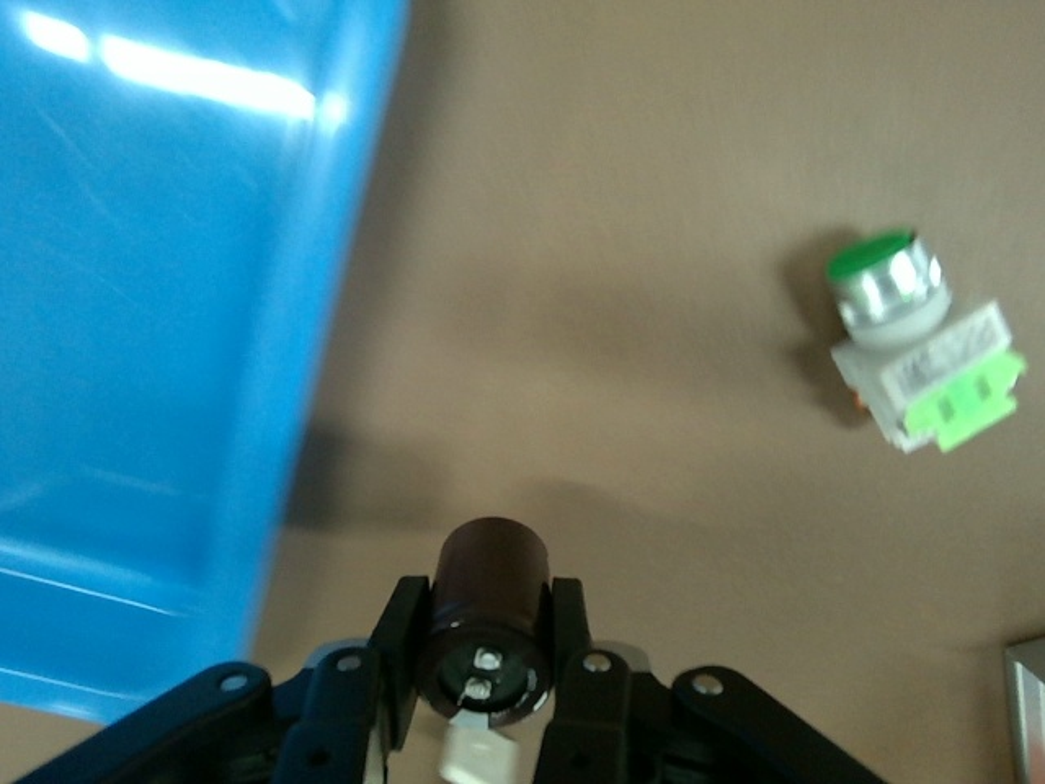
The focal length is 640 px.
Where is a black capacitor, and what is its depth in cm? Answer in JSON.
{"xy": [484, 662], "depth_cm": 13.1}
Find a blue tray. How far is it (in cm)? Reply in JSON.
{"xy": [190, 139], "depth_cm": 18.0}
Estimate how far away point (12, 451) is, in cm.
20.5
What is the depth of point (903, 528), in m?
0.227
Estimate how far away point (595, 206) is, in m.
0.190
